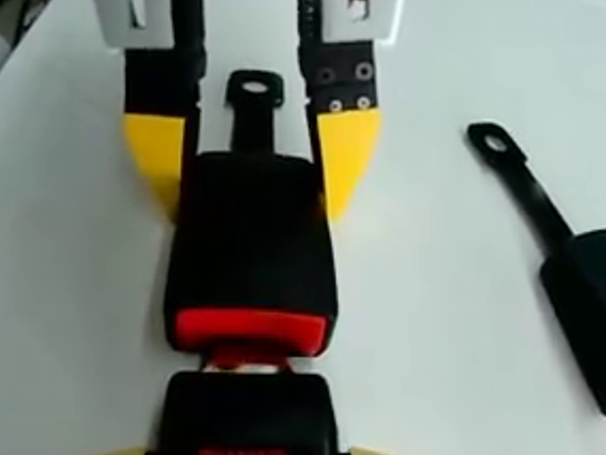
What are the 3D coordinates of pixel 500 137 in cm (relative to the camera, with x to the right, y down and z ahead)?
(10.5, -4.8, 21.9)

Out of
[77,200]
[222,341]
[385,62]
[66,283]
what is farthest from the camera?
[385,62]

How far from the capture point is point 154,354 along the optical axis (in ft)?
0.451

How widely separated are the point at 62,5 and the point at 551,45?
39.5 centimetres

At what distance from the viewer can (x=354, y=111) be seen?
0.140 meters

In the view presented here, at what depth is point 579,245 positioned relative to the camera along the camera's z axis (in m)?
0.164

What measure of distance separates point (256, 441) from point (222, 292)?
0.042m

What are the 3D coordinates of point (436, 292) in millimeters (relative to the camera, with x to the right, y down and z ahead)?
(52, 24, 166)

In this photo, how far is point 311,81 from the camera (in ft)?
0.440

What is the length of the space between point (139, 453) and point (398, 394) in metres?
0.086

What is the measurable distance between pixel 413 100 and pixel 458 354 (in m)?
0.140

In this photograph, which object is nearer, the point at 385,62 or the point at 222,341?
the point at 222,341

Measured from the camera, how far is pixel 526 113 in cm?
25.0

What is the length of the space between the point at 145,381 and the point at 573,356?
16.6 cm

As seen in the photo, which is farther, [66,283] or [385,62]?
[385,62]

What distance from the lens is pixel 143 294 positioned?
14.9cm

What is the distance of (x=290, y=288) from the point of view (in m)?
0.125

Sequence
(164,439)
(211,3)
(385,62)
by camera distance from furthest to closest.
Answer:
(211,3), (385,62), (164,439)

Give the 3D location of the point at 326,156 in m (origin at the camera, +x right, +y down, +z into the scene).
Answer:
(0.008, -0.023, 0.146)

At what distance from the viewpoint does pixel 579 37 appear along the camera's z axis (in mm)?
360

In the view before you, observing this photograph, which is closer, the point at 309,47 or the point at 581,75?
the point at 309,47

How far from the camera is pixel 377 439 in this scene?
0.432ft

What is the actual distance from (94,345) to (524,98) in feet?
0.907
